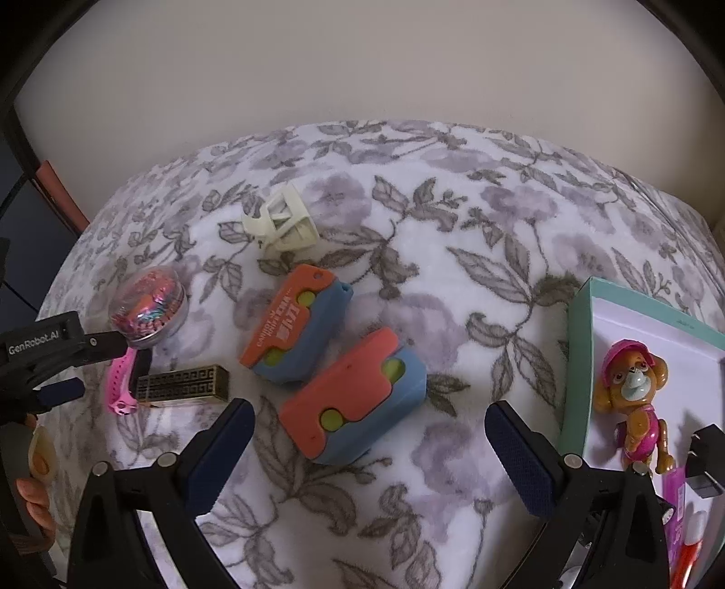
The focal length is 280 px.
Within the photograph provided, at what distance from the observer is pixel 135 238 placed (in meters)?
0.272

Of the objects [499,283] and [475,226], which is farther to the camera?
[475,226]

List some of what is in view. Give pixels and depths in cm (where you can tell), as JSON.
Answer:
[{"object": "orange-and-blue toy block", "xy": [354, 403], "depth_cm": 12.1}, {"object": "wristband", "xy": [119, 385]}, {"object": "gold patterned bar", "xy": [181, 384], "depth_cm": 14.2}, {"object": "round case", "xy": [147, 308], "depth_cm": 14.9}, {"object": "floral blanket", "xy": [453, 218], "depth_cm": 19.0}, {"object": "teal-rimmed white box", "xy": [578, 363], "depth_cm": 11.3}]

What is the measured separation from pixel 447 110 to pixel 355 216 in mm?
227

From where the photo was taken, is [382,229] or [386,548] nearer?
[386,548]

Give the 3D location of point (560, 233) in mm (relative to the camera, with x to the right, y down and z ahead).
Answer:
(150, -67, 172)

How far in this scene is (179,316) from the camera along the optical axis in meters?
0.175

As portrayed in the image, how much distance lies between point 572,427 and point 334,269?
0.169 meters

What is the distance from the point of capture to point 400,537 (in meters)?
0.103

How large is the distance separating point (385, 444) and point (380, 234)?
0.449ft

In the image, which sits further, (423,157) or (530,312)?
(423,157)

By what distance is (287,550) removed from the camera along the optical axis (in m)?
0.104

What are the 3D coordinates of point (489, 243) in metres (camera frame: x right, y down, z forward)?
(0.084, -0.052, 0.175)

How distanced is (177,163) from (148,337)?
0.434 meters

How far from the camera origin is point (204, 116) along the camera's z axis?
33.8 centimetres

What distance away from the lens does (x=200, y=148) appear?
1.291 ft

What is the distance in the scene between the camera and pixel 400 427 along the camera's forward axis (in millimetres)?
130

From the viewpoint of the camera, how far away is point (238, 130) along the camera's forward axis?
0.360 m
